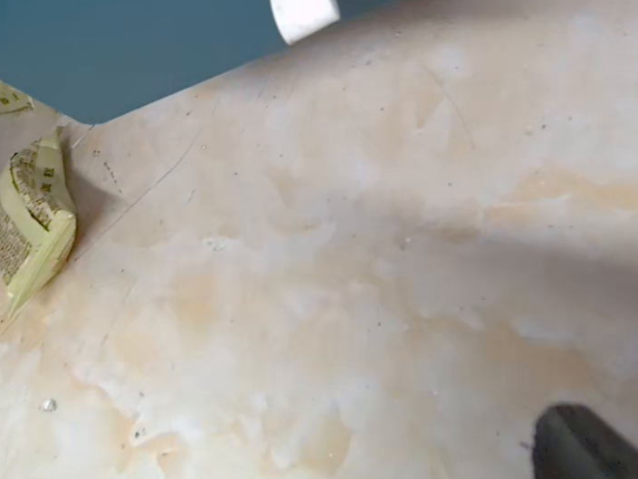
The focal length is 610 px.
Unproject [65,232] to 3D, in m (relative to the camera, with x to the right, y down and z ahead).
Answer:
(-0.112, -0.003, 0.261)

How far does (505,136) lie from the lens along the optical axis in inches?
8.69

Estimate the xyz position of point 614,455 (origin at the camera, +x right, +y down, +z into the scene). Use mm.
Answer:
(38, 25, 92)

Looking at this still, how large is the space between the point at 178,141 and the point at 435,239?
4.91 inches

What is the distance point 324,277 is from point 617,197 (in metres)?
0.10

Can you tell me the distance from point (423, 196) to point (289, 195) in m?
0.05

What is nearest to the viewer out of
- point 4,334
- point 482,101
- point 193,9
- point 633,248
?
point 193,9

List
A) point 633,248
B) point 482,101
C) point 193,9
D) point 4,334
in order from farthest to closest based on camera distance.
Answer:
1. point 4,334
2. point 482,101
3. point 633,248
4. point 193,9

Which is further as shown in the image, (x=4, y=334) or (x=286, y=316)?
(x=4, y=334)

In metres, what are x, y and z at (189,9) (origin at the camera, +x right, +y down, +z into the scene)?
(-0.034, -0.056, 0.149)

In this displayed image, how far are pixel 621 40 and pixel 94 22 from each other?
6.89 inches

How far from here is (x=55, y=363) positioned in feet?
0.88

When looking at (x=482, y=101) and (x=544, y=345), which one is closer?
(x=544, y=345)

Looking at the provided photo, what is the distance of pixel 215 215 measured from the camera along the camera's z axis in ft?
0.84

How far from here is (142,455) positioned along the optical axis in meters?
0.24

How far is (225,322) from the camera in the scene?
242 millimetres

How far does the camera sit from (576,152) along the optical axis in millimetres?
211

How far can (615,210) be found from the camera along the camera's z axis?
0.20 m

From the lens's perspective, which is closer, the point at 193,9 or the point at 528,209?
the point at 193,9

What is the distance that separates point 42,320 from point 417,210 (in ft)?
0.58

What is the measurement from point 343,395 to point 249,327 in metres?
0.04

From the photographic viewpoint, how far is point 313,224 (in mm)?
239

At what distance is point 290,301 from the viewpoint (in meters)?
0.23
